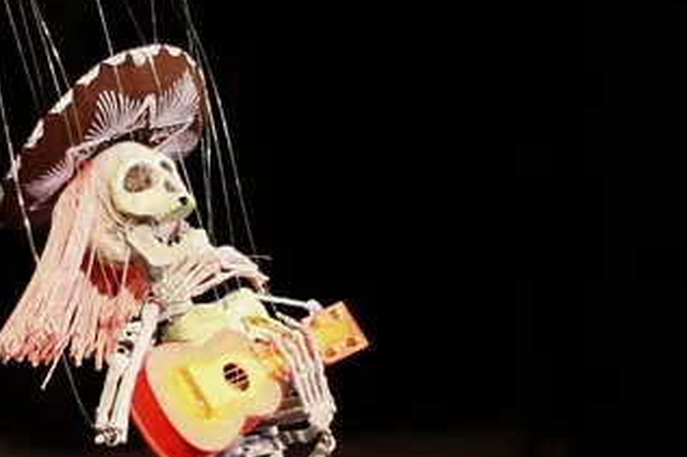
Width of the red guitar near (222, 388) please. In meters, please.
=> Somewhere near 0.089 meters.
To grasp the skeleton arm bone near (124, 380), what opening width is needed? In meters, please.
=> Around 0.027 meters across.
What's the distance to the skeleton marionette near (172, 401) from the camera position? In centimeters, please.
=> I'd estimate 251.8 centimeters.
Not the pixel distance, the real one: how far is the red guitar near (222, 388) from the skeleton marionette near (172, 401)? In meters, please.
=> 0.048 meters
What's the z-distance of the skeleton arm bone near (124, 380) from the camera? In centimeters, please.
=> Estimated at 254.4 centimeters.
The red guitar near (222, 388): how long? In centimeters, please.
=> About 21.7 centimeters.
